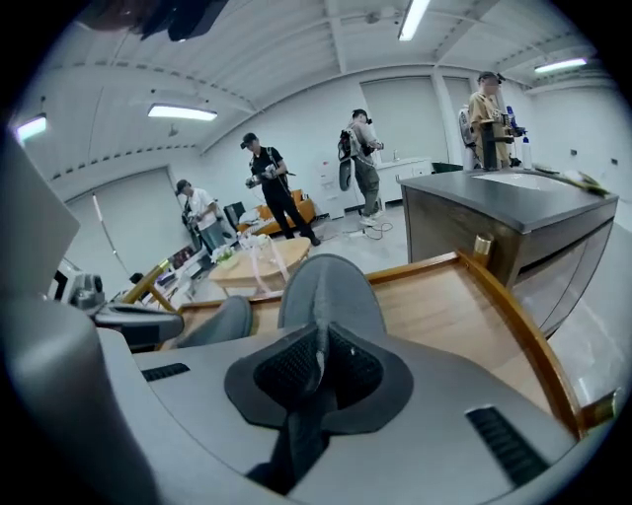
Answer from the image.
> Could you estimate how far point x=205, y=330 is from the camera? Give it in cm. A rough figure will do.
17 cm
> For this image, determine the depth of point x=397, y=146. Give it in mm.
2301 mm
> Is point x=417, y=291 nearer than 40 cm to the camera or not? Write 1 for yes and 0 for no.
1
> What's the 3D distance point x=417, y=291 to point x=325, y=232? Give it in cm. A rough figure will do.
226 cm
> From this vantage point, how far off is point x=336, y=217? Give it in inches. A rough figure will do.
113 in
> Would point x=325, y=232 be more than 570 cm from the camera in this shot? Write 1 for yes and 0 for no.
0
